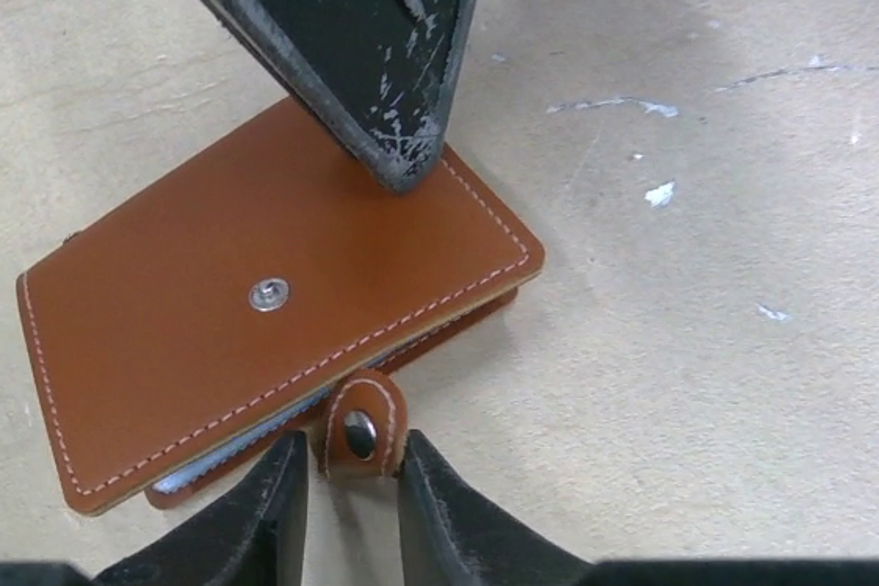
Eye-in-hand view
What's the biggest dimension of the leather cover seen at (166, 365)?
11 centimetres

